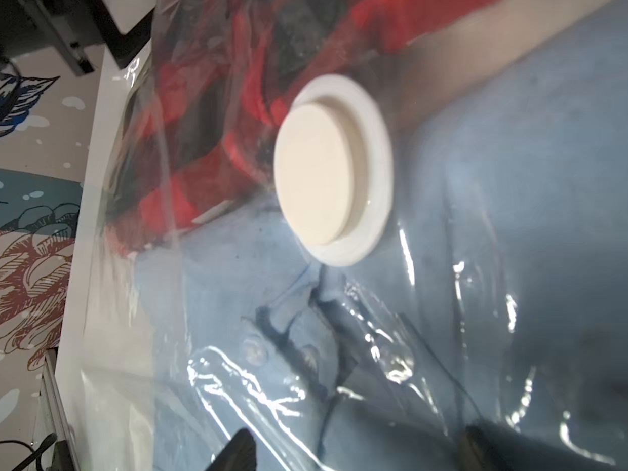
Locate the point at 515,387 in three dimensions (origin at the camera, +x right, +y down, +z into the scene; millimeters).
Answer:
(49, 34, 76)

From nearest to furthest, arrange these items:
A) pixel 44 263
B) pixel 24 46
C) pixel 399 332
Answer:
1. pixel 399 332
2. pixel 24 46
3. pixel 44 263

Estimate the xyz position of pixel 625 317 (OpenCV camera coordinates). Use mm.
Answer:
(63, 15, 62)

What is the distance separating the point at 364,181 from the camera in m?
0.097

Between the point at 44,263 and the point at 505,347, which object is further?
the point at 44,263

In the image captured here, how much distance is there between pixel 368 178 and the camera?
0.098m

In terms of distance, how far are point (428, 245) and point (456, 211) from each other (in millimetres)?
12

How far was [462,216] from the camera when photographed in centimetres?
8.4

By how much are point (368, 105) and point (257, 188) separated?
0.236 ft

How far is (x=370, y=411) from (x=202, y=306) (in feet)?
0.372

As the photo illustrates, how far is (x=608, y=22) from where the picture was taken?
61mm

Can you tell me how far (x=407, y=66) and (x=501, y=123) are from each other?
33mm

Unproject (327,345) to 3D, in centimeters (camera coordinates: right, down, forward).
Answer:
(0.6, 3.7, 12.1)

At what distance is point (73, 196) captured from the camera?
23.77 inches

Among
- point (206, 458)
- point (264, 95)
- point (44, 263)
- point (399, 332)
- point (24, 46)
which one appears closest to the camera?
point (399, 332)

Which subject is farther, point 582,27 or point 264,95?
point 264,95

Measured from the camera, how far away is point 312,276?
0.427 ft

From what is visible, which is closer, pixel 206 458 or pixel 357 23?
pixel 357 23

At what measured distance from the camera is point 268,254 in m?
0.150

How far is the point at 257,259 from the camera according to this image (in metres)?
0.155

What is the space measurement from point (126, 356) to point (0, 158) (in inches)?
16.97

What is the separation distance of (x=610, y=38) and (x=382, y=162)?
0.053 meters

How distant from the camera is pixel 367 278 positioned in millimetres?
108
